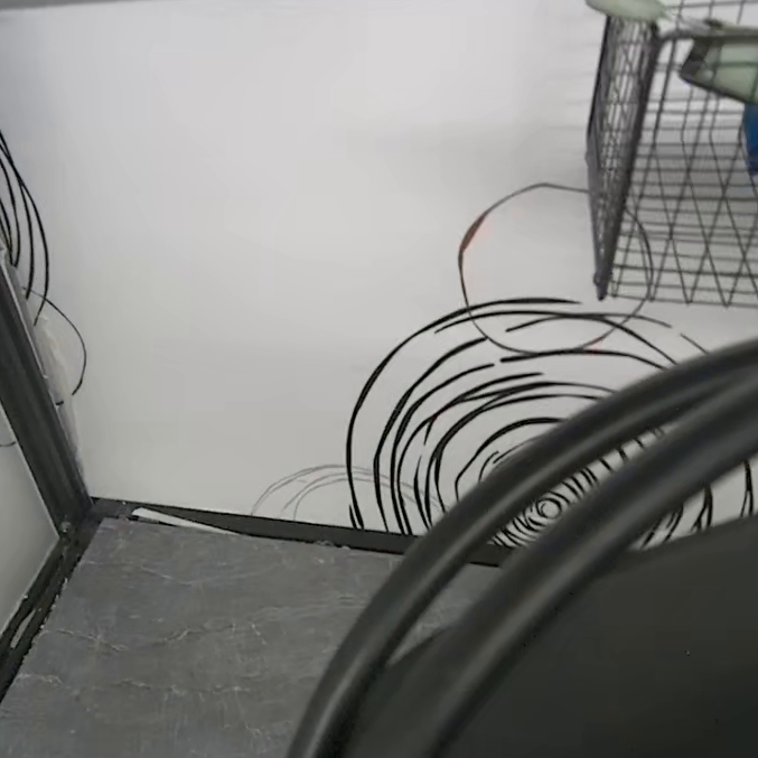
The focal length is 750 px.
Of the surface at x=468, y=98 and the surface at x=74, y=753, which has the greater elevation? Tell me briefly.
It's the surface at x=468, y=98.
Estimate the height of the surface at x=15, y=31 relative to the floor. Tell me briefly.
It's 0.355 m up.
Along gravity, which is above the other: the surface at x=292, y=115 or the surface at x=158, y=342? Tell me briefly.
The surface at x=292, y=115 is higher.
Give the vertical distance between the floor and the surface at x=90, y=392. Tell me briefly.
It's 0.085 m up.
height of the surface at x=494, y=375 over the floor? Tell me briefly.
It's 0.127 m up.
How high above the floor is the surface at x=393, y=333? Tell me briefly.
Its height is 0.156 m.
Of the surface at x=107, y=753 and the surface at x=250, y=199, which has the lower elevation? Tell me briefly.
The surface at x=107, y=753 is lower.
